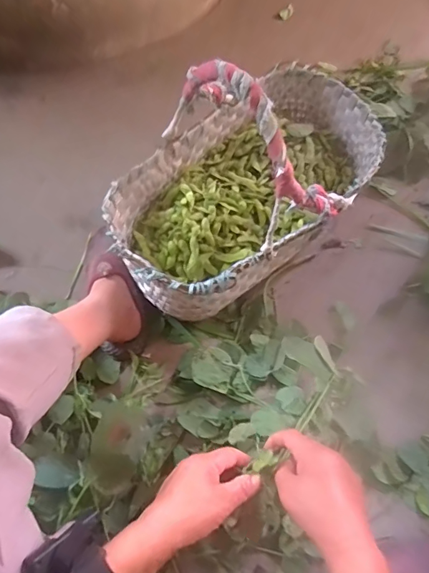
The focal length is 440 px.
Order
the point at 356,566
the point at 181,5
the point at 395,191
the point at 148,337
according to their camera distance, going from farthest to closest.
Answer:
the point at 181,5
the point at 395,191
the point at 148,337
the point at 356,566

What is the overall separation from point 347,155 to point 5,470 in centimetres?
78.8

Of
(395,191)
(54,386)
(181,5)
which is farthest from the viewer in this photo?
(181,5)

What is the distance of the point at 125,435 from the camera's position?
23.73 inches

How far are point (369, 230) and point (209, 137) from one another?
14.18 inches

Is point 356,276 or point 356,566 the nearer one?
point 356,566

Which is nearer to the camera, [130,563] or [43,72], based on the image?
[130,563]

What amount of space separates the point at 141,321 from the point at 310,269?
1.075 feet

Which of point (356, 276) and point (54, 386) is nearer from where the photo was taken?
point (54, 386)

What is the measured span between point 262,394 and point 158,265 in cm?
27.6

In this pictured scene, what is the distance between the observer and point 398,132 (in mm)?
882

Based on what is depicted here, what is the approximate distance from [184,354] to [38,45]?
2.657 feet

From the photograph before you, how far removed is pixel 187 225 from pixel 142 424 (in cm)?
32.6

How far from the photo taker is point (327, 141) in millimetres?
874

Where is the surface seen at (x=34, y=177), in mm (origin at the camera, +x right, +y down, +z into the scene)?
(-377, -228, 912)

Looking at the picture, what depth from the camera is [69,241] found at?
0.841 m

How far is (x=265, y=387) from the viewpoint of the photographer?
28.40 inches

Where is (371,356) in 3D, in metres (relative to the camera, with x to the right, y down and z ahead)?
(0.260, 0.116, 0.723)

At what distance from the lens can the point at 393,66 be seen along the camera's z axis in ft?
3.367

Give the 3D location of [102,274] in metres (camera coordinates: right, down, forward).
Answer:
(-0.182, -0.019, 0.706)

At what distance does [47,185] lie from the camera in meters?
0.905

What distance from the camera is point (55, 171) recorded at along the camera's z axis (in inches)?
35.99

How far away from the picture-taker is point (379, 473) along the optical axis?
657 mm
